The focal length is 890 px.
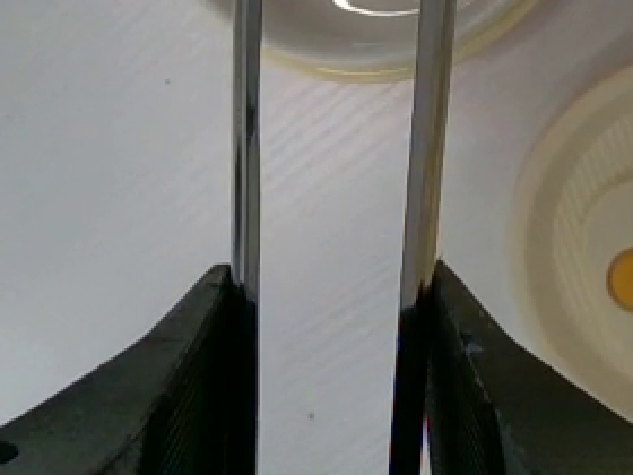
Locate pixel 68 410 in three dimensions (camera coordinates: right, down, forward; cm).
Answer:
(-2.4, 1.7, 9.0)

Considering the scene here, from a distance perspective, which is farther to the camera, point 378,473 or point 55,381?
point 55,381

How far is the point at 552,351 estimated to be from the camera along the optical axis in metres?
0.253

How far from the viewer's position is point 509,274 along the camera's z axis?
0.825 ft

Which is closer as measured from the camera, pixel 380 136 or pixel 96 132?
pixel 380 136

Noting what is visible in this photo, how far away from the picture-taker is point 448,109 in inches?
10.31

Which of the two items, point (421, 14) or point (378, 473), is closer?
point (421, 14)

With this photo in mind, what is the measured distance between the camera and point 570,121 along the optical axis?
0.780ft

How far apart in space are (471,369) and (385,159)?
0.175m

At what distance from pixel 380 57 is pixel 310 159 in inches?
2.84

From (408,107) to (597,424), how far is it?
18.9 cm

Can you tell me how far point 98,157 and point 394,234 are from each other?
0.335 feet

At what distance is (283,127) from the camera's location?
27.7 centimetres

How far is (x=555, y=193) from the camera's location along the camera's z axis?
0.246 meters

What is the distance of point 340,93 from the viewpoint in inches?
10.63

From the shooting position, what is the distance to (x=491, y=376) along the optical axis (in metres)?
0.098

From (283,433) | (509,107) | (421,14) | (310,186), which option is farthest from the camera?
(283,433)

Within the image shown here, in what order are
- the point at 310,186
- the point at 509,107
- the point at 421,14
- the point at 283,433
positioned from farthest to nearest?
the point at 283,433 → the point at 310,186 → the point at 509,107 → the point at 421,14

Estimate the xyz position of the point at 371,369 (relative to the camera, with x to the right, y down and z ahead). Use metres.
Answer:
(0.018, 0.042, 0.287)

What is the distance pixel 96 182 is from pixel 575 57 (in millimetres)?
159

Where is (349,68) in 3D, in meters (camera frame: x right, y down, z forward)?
(0.008, -0.042, 0.216)

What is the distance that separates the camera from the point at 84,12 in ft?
0.938

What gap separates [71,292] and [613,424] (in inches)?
9.89
